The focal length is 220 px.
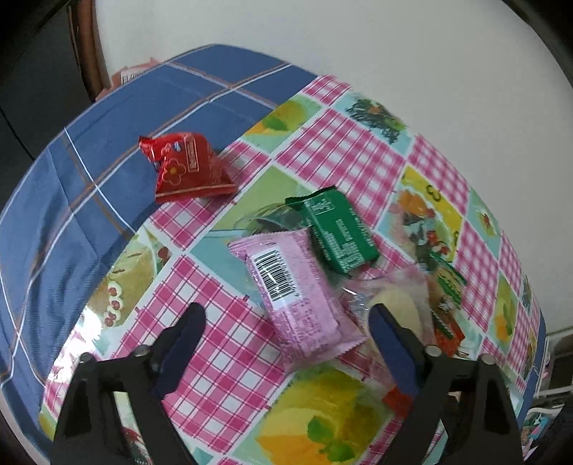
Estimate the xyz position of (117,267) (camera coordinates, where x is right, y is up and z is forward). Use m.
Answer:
(-0.144, -0.019, 0.149)

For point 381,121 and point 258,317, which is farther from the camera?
point 381,121

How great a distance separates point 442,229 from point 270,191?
216mm

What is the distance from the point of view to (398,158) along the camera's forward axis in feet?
0.793

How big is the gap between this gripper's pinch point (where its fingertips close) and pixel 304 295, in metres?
0.015

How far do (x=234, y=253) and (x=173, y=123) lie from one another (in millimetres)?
186

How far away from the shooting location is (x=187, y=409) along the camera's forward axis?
12.4 centimetres

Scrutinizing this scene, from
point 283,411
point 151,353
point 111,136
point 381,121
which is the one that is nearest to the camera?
point 151,353

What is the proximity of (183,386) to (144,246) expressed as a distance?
4.70 inches

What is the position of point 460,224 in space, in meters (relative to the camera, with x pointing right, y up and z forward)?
(0.245, 0.029, 0.235)

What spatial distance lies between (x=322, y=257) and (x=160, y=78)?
1.253 ft

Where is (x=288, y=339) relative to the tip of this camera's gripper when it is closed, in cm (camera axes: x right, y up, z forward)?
(0.2, -2.6, 0.3)

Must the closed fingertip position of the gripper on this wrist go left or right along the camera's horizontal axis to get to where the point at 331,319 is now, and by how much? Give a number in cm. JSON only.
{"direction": "right", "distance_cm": 3.0}

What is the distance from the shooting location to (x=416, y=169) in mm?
242

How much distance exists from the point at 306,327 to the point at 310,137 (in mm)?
200

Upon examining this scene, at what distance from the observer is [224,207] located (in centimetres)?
18.7

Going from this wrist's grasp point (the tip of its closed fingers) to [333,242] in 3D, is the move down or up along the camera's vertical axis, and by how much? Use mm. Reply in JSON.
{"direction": "up", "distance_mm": 37}

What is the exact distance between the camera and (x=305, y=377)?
0.497ft

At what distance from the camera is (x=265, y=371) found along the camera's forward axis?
0.486 feet

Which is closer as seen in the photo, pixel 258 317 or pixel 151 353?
pixel 151 353

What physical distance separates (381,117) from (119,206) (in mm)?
344

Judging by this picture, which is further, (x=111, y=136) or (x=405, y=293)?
(x=111, y=136)

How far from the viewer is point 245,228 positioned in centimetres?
18.4

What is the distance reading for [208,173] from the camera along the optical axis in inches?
6.58

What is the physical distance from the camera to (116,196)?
16.8 cm

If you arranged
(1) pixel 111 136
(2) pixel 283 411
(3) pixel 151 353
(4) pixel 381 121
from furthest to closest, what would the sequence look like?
(4) pixel 381 121 > (1) pixel 111 136 > (2) pixel 283 411 > (3) pixel 151 353

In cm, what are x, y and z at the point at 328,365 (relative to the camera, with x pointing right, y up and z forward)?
(3.5, -9.7, 15.8)
